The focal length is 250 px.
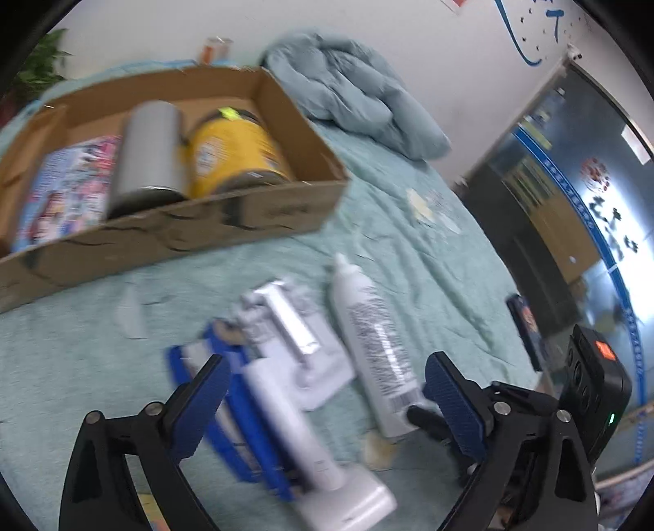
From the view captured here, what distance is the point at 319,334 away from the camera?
9.00 inches

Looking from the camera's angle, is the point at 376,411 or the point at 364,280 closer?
the point at 376,411

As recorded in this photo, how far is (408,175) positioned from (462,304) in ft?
1.067

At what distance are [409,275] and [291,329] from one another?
199mm

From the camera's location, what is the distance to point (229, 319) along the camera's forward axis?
0.704 feet

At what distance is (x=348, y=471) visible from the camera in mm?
149

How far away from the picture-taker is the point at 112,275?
17.8 centimetres

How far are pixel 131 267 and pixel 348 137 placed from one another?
1.614 feet

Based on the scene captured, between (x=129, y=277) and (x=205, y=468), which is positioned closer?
(x=205, y=468)

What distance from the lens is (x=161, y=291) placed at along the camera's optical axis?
19.8 cm

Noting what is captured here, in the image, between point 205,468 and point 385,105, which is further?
point 385,105

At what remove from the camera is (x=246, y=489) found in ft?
0.482

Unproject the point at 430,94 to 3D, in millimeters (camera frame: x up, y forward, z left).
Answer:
(1156, 1124, -631)

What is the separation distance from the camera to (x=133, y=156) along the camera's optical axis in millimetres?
154

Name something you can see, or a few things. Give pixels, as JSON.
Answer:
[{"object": "colourful flat pack", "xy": [70, 184]}]

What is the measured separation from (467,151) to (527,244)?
111.1cm

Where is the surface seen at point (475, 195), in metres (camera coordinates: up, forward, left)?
(0.967, 2.305, -1.636)

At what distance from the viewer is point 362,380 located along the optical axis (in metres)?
0.236
